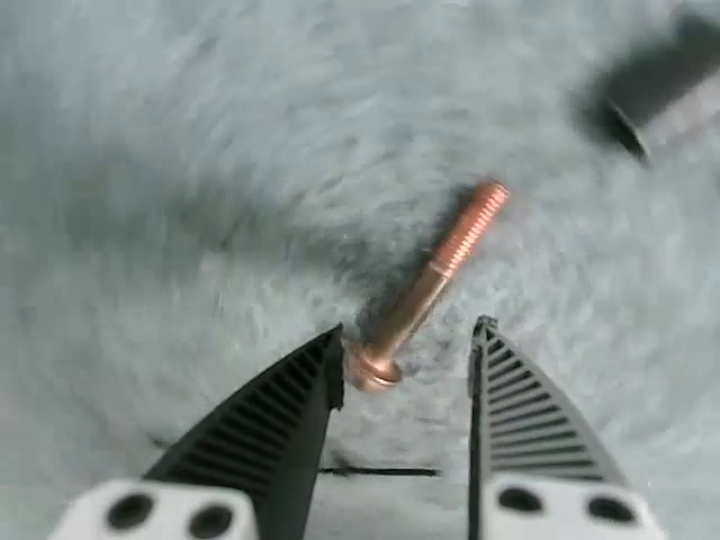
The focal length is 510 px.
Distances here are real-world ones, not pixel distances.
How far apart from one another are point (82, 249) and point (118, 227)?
16 millimetres

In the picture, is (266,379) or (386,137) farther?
(386,137)

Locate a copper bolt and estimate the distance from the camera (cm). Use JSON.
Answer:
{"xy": [433, 282], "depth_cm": 16.1}

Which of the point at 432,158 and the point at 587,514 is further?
the point at 432,158

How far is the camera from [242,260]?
0.168m

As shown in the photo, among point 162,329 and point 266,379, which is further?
point 162,329

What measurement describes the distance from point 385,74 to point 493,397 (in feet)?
0.308

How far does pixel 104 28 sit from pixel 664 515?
0.246m

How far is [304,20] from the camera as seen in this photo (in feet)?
0.468

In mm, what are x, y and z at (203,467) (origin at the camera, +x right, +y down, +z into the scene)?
(-27, 33, 85)

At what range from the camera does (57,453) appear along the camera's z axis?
0.668 ft

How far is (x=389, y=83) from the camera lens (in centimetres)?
14.5

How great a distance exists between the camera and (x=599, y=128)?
0.143m

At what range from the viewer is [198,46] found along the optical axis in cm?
14.8

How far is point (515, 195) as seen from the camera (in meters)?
0.152

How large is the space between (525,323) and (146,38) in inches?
5.69

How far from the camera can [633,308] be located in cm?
15.9

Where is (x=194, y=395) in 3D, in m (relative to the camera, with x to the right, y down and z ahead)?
(-0.062, 0.047, 0.187)
